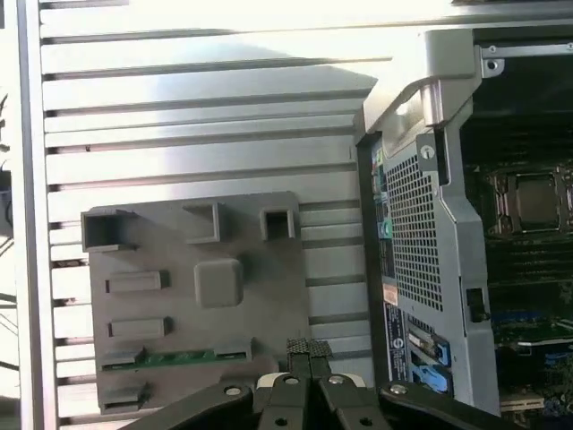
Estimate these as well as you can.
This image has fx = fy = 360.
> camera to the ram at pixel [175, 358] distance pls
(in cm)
34.6 cm
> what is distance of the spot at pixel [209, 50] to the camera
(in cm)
37.9 cm
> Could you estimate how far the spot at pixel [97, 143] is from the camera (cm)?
37.2 cm
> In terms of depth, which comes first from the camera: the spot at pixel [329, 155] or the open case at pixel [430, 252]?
the open case at pixel [430, 252]
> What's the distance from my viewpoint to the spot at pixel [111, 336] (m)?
0.343 m
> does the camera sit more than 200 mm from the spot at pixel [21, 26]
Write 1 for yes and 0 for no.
1
